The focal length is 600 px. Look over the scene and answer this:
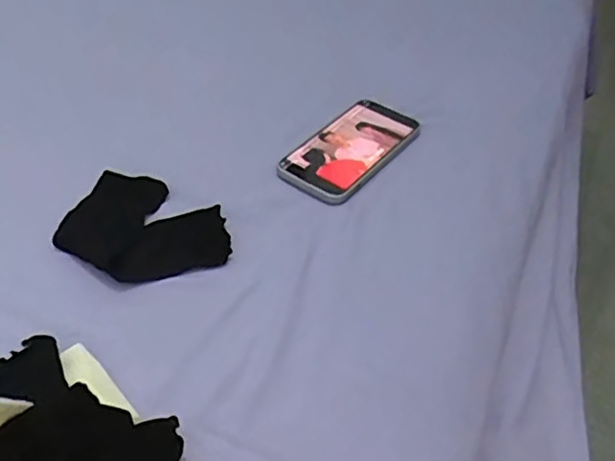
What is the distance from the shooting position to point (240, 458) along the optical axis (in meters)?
0.38

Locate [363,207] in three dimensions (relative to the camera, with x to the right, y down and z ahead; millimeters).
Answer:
(51, -21, 546)

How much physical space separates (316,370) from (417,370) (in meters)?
0.09

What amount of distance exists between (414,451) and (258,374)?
12.2 cm

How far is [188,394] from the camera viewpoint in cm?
40.7

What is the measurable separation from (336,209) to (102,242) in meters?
0.20

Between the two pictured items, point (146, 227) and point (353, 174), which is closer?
point (146, 227)

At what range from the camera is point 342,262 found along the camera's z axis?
49.5 centimetres

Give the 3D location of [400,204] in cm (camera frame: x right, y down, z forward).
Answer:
(8.4, -2.4, 54.5)

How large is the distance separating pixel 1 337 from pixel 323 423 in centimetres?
23.9

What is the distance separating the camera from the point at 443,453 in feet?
1.43

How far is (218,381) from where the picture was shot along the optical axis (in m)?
0.41

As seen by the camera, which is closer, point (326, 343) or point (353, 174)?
point (326, 343)

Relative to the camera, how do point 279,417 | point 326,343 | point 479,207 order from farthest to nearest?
1. point 479,207
2. point 326,343
3. point 279,417

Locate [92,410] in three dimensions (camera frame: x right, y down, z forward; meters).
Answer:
(-0.125, 0.105, 0.351)

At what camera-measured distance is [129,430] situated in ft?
1.18

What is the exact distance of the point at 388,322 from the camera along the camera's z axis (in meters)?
0.47

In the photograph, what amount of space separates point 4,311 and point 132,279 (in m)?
0.10

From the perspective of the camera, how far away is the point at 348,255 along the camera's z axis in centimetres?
50.0

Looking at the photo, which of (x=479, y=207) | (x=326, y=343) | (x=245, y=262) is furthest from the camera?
(x=479, y=207)

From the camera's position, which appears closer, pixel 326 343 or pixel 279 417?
pixel 279 417

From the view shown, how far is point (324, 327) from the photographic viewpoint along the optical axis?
44.7 cm

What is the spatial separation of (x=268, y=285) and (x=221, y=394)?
0.333 ft
